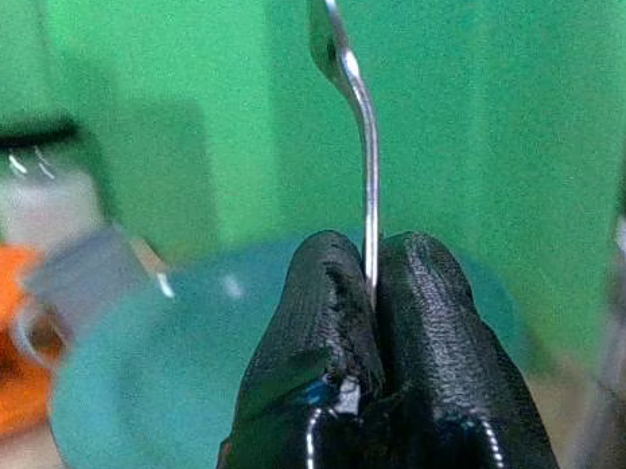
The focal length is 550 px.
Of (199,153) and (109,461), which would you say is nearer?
(109,461)

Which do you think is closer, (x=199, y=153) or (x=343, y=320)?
(x=343, y=320)

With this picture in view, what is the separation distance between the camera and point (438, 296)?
0.074 metres

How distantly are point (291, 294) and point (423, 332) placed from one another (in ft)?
0.060

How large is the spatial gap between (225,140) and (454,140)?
20.4 centimetres

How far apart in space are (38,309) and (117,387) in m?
0.112

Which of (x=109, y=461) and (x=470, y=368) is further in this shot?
(x=109, y=461)

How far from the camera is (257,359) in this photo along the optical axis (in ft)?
0.219

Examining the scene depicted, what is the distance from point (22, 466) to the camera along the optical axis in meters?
0.326

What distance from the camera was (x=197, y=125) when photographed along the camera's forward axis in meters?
0.469

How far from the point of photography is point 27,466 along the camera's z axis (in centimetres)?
32.6

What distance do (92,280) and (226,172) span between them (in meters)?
0.142

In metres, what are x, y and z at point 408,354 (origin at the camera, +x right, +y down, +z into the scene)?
(0.012, 0.014, 0.067)

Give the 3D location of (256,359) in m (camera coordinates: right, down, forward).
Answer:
(-0.007, 0.015, 0.067)

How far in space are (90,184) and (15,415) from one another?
294mm

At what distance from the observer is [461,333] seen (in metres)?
0.067

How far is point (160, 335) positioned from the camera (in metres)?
0.329

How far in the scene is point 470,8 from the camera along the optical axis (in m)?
0.290

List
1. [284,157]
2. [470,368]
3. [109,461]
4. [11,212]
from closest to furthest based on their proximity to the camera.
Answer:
[470,368]
[109,461]
[284,157]
[11,212]

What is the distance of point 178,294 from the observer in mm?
353

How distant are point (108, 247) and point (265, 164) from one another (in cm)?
13.2

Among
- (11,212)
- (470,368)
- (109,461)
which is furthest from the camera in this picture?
(11,212)

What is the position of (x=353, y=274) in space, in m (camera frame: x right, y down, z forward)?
(0.006, 0.006, 0.079)
